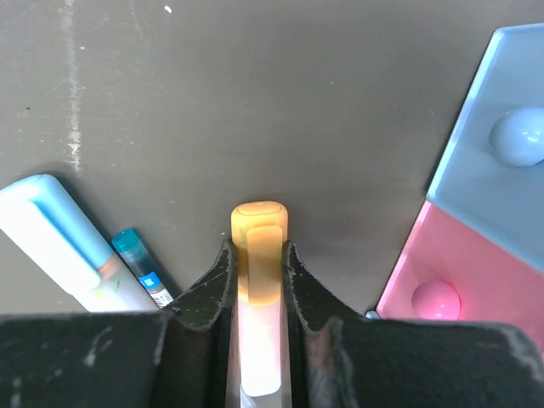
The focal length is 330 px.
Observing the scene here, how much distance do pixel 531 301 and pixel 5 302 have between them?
0.666 feet

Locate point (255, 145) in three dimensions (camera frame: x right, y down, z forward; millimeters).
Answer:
(-7, -24, 131)

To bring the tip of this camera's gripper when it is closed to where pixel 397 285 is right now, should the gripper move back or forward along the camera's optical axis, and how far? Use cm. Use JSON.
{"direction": "forward", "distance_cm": 2.4}

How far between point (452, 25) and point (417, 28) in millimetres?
14

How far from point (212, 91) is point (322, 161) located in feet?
0.173

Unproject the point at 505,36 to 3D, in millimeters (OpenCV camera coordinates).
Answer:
(89, -65, 125)

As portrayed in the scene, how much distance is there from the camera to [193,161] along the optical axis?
13.0 cm

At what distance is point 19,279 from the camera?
0.139m

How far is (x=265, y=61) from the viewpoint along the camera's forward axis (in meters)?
0.118

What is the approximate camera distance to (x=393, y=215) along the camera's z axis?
16.1cm

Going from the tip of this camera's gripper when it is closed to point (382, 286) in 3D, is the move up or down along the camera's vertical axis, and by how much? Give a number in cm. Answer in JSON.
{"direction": "down", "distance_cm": 2.4}

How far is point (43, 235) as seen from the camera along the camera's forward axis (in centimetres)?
11.5

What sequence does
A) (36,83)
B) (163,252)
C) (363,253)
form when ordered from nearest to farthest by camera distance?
(36,83)
(163,252)
(363,253)

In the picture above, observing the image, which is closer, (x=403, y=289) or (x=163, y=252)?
(x=163, y=252)

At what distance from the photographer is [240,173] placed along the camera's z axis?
0.445 ft

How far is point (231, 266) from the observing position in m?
0.113

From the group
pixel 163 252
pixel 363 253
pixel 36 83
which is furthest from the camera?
pixel 363 253

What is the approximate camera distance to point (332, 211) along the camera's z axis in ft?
0.501

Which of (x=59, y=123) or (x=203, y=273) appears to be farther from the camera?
(x=203, y=273)

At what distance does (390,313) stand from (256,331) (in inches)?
2.89

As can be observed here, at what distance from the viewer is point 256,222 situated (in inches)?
5.18

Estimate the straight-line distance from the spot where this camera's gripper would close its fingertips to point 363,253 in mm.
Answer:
54

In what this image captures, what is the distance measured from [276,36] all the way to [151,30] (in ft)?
0.136

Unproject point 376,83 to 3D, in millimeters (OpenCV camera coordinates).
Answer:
(41, -48, 129)

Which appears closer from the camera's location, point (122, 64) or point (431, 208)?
point (122, 64)

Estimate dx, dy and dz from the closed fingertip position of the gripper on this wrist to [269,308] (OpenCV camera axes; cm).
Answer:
(0.3, 2.6, 0.2)

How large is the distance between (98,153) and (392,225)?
13.3cm
